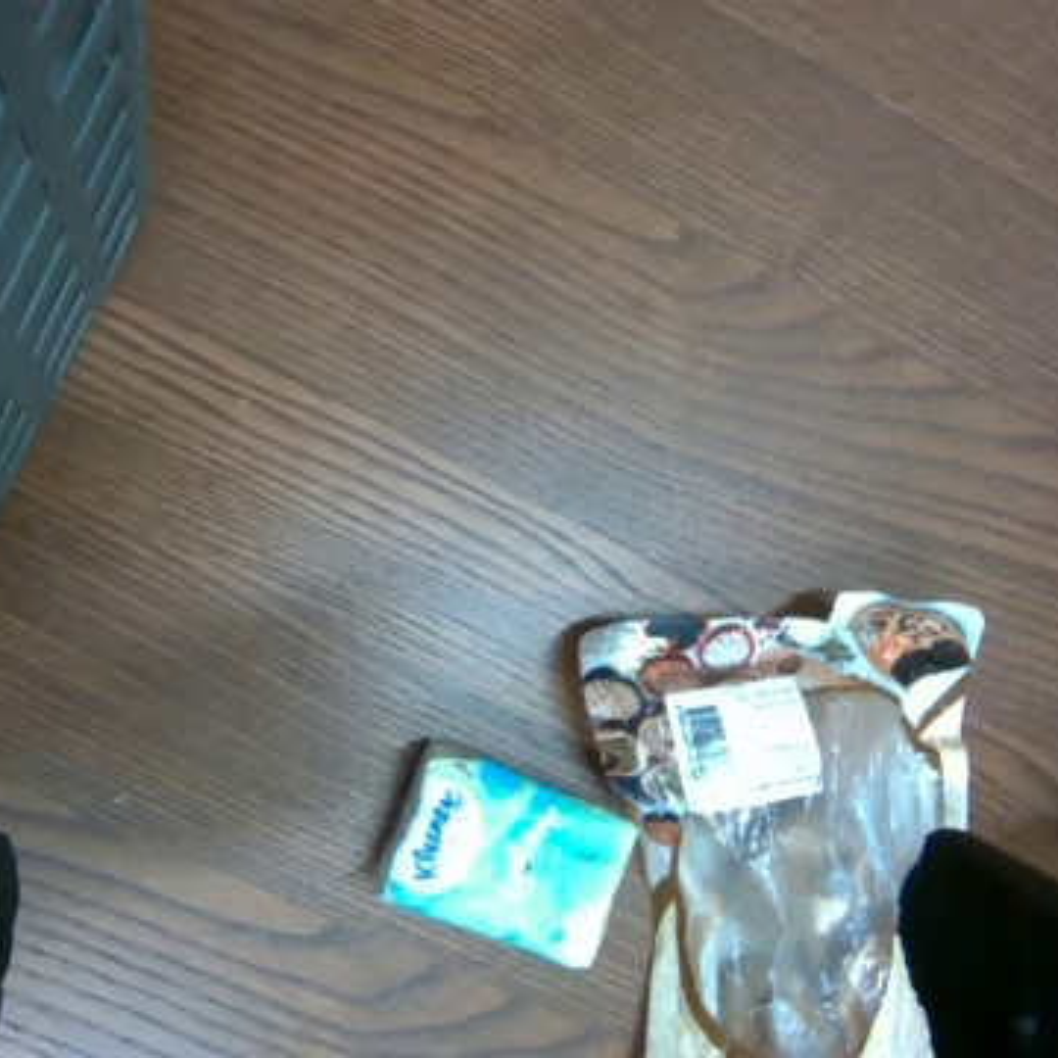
how long the glossy teal tissue pack in real life
Use m. Return JSON.
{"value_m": 0.076}
I'm about to grab the glossy teal tissue pack. How wide is it? Use m. Return JSON.
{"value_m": 0.052}
From where this photo was taken, how far away is the glossy teal tissue pack? Use m. Return JSON.
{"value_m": 0.309}
